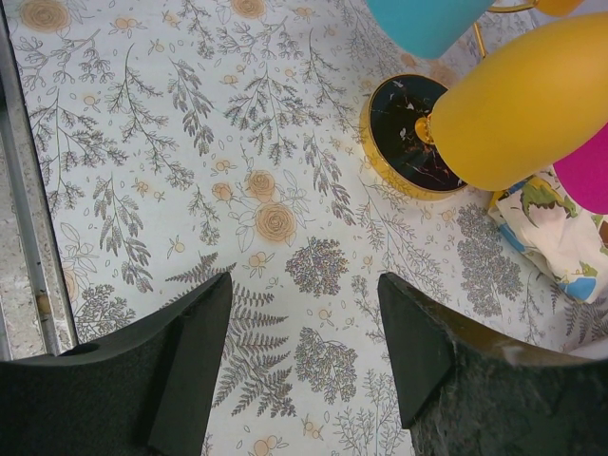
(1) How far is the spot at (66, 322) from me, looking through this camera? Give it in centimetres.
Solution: 28.3 cm
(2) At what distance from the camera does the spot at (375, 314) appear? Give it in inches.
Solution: 14.3 in
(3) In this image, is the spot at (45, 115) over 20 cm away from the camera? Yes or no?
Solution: yes
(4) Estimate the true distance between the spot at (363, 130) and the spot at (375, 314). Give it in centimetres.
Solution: 19.8 cm
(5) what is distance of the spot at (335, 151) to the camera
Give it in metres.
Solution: 0.401 m
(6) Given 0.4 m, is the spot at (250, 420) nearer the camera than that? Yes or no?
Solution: yes
